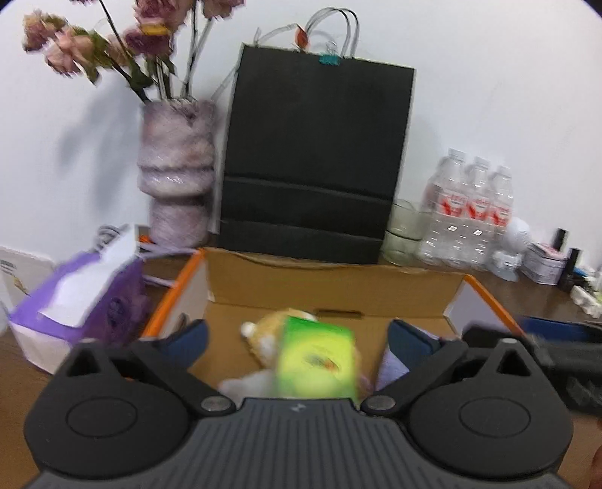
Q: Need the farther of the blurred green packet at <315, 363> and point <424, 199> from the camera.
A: point <424, 199>
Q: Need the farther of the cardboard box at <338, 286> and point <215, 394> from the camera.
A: cardboard box at <338, 286>
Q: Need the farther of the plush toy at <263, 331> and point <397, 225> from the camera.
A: point <397, 225>
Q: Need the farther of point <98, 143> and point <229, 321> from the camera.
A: point <98, 143>
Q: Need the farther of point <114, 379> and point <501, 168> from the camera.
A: point <501, 168>
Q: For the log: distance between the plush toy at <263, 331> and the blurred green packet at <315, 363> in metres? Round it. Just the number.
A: 0.08
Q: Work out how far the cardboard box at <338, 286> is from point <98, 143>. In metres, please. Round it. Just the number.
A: 0.58
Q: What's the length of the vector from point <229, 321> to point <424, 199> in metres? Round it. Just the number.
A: 0.43
